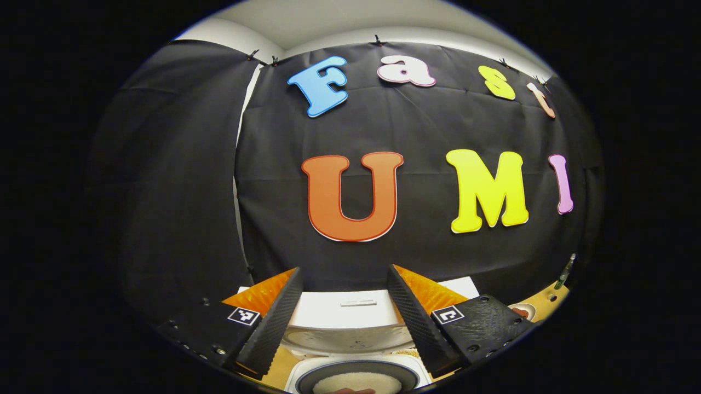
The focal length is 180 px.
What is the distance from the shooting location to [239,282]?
17.67 inches

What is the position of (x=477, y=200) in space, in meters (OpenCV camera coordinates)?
(0.376, 0.000, 0.414)

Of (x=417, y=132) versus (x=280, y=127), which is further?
(x=280, y=127)

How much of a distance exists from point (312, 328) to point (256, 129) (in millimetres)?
659

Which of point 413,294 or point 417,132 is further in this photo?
point 417,132

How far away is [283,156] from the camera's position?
1.675 ft

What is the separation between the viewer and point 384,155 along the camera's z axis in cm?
47.0

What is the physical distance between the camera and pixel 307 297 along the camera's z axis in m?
0.129

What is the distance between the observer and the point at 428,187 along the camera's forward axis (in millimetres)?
448

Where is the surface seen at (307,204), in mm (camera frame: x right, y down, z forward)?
(-122, 13, 496)

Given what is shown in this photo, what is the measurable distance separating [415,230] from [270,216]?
0.432 metres

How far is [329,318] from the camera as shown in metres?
0.106

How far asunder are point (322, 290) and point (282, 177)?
0.421 metres

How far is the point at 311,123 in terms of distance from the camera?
1.660ft

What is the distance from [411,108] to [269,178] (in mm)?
520

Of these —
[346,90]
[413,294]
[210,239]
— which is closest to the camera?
[413,294]

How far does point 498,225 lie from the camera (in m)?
0.391
